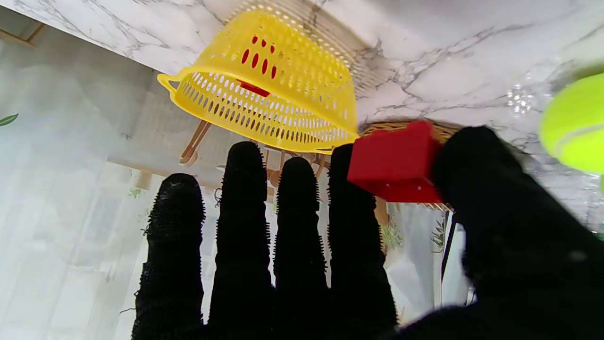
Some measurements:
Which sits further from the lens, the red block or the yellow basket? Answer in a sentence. The yellow basket lies farther out.
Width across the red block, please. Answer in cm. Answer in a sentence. It measures about 2.8 centimeters.
